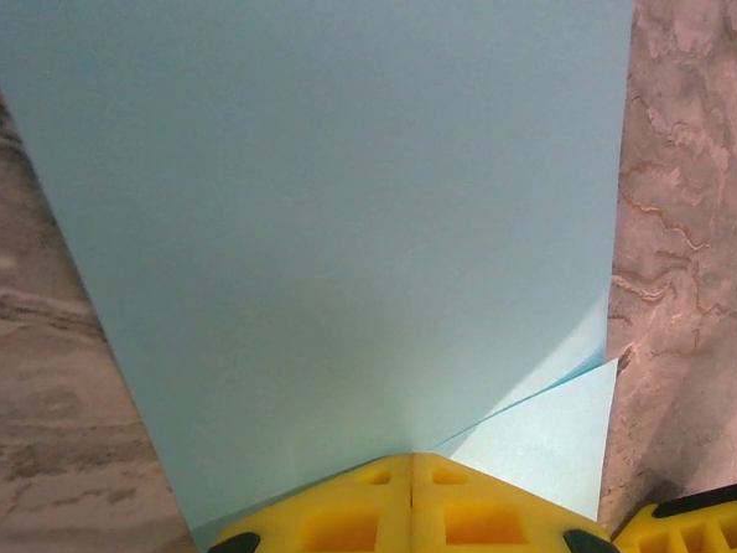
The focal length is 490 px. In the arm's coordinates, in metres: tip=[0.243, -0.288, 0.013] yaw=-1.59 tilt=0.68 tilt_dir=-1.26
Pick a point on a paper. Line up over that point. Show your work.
Paper: at (335, 211)
Where the gripper would land: (402, 478)
Error right in the picture ≈ -0.013 m
Error up in the picture ≈ 0.051 m
Picture right, in the arm's axes = (cos(yaw), sin(yaw)) = (cos(-1.59), sin(-1.59)) = (-0.019, -1.000)
Picture up, in the arm's axes = (-sin(yaw), cos(yaw)) = (1.000, -0.019)
Move = error right · picture right + error up · picture up = -0.013 · (-0.019, -1.000) + 0.051 · (1.000, -0.019) = (0.051, 0.012) m
Target = tip + move = (0.243, -0.288) + (0.051, 0.012) = (0.294, -0.276) m
Length of the move = √(0.051² + 0.012²) = 0.052 m
Lined up already (within 0.02 m)? 0.052 ≥ 0.02, so no
